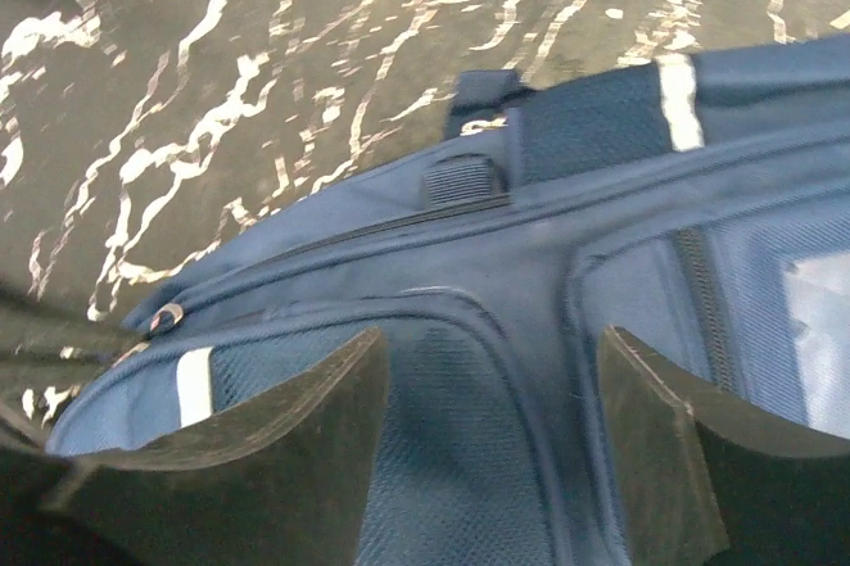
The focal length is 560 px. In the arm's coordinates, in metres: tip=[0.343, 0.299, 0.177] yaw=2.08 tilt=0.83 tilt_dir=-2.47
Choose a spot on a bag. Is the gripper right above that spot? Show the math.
Bag: pixel (767, 203)
Spot straight below the gripper: (501, 328)
Error right in the image ≈ 0.076 m
Error up in the image ≈ 0.035 m
Image right, in the arm's axes = (cos(yaw), sin(yaw)) = (cos(2.08), sin(2.08)) = (-0.487, 0.873)
Image up, in the arm's axes = (-sin(yaw), cos(yaw)) = (-0.873, -0.487)
Move = error right × image right + error up × image up = 0.076 × (-0.487, 0.873) + 0.035 × (-0.873, -0.487) = (-0.068, 0.049) m
Target = tip + move = (0.343, 0.299) + (-0.068, 0.049) = (0.275, 0.348) m
Distance to move = √((-0.068)² + 0.049²) = 0.084 m
Lined up (within 0.02 m)? 0.084 ≥ 0.02, so no
